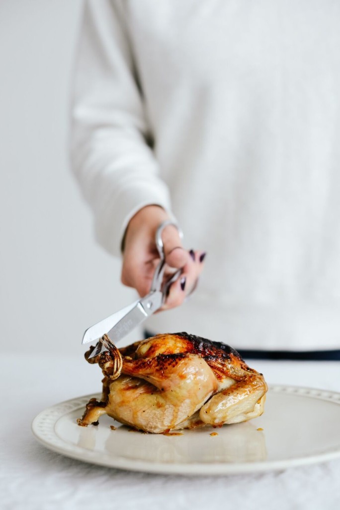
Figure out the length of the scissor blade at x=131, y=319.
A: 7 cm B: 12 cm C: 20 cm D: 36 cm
B
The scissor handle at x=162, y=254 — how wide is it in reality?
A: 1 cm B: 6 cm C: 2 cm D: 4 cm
D
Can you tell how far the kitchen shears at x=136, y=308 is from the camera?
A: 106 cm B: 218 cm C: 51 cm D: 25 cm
A
